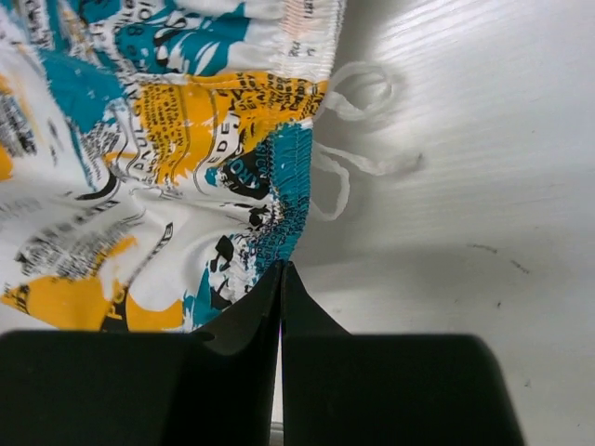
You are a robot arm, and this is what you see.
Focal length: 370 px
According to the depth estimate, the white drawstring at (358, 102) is 0.20 meters from the camera.
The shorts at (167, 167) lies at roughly 0.22 meters from the camera.
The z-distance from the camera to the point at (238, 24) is 0.18 meters.
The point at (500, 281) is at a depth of 0.20 meters.
